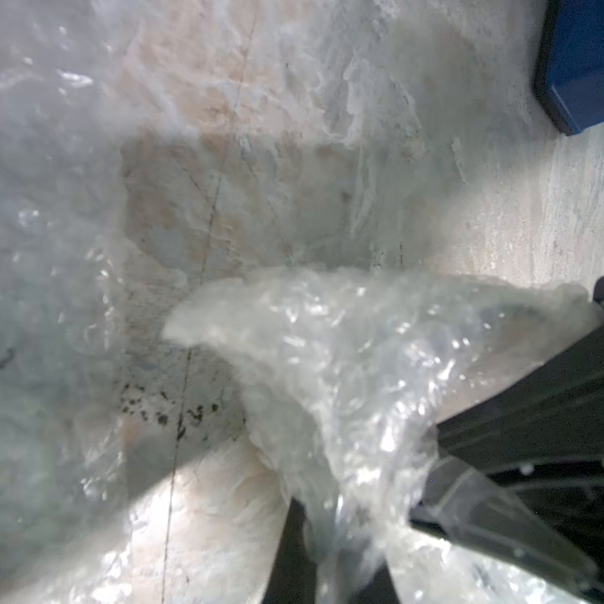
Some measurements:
How should I move, left or right, to get my gripper in line with the blue box at pixel (590,69)?
Answer:
right
camera view, up or down, to get the fingers pointed at the blue box at pixel (590,69)
Answer:
up
